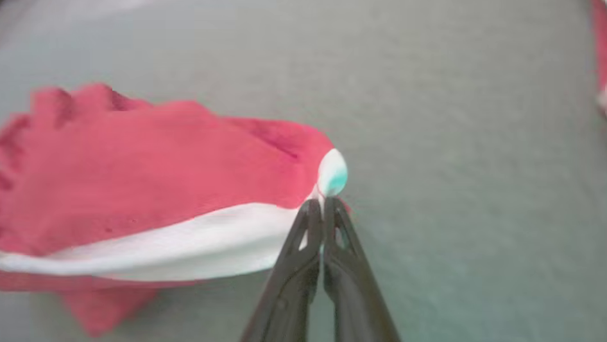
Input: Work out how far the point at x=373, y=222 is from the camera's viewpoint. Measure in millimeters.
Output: 174
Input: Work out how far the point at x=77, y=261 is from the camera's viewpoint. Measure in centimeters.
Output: 15.9
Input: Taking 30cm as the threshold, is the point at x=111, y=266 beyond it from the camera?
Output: no
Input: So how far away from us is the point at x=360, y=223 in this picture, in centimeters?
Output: 17.6
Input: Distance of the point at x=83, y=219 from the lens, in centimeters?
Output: 16.7
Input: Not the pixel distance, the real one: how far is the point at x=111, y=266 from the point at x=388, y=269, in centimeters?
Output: 13.8
